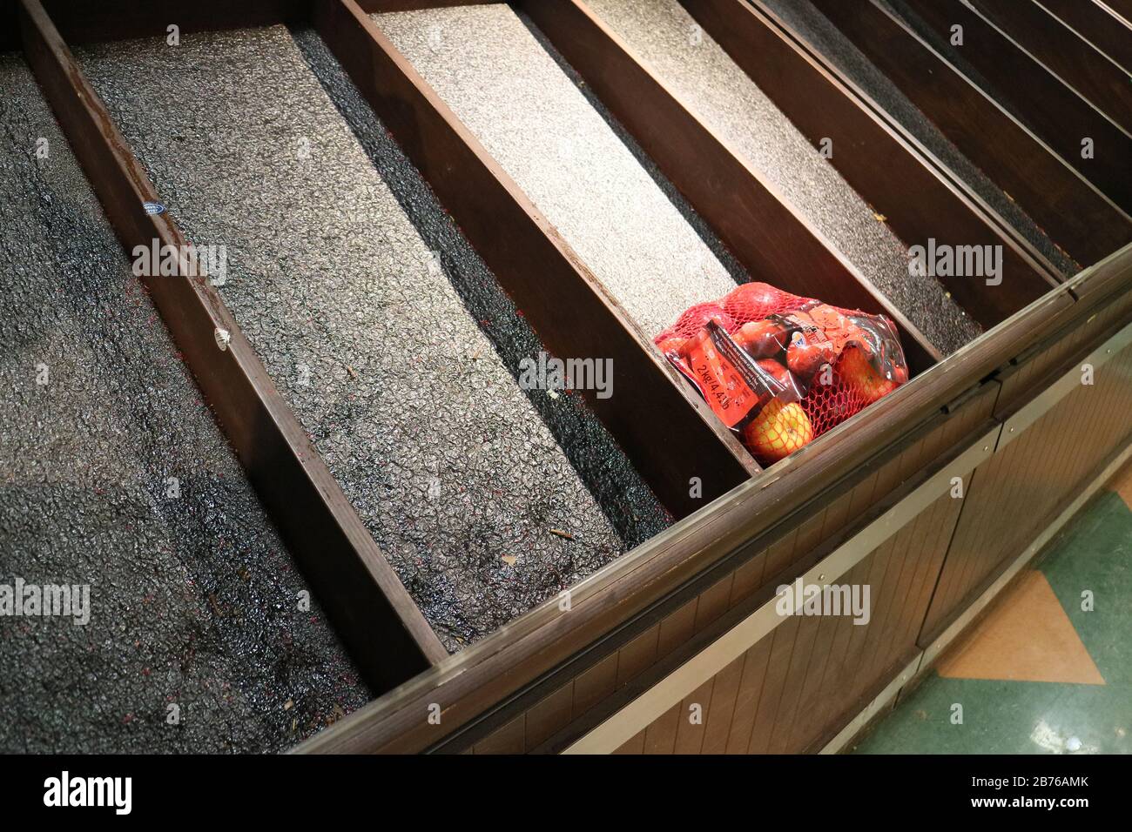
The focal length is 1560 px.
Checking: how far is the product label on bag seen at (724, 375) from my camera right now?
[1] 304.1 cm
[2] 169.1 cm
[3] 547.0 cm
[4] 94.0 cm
2

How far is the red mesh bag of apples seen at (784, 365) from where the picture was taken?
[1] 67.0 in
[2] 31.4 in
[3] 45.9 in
1

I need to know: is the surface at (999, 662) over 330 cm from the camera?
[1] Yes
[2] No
2

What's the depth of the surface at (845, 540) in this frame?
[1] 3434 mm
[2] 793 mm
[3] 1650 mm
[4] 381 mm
3

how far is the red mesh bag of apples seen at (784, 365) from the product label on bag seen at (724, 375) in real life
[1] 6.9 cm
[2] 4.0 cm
1

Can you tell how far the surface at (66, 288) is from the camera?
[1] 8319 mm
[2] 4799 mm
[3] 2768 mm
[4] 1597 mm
4

